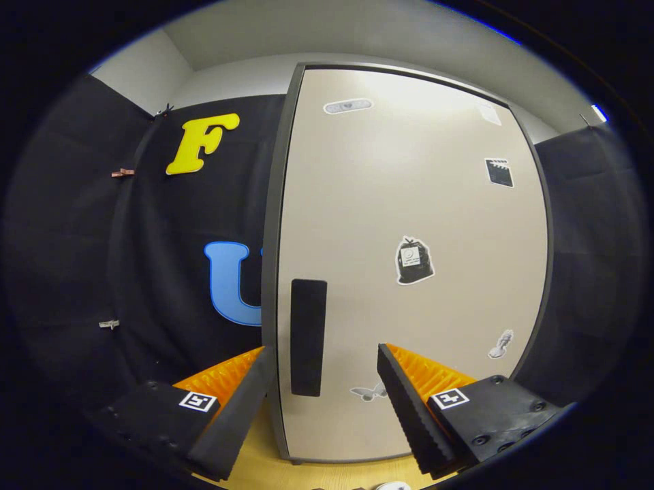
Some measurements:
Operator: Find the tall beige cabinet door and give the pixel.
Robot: (411, 225)
